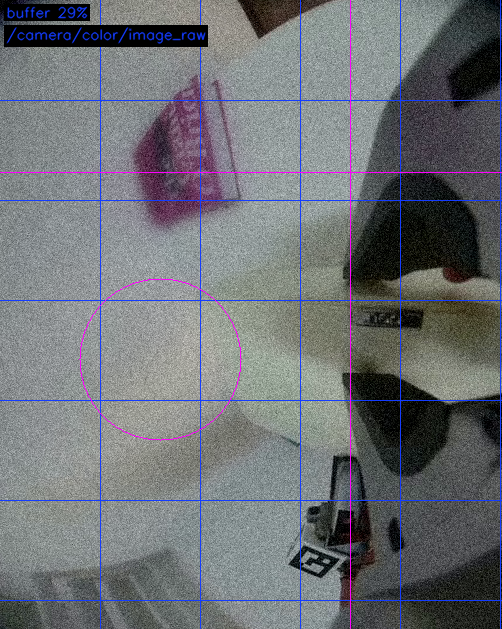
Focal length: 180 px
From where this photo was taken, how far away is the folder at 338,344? About 10.1 centimeters.
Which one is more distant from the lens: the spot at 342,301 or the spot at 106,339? My answer is the spot at 106,339.
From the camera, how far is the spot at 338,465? 14.8 centimeters or so.
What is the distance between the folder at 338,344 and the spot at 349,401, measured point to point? About 3.5 centimeters, straight-line.
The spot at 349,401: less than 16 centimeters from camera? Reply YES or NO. YES
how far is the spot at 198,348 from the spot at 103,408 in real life It comes to 27.5 centimeters.
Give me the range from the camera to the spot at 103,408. Estimated at 29.6 centimeters.
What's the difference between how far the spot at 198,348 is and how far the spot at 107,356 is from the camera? Around 15.5 centimeters, I think.
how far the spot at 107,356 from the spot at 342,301 About 41.7 centimeters, straight-line.
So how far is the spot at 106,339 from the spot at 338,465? They're about 44.0 centimeters apart.
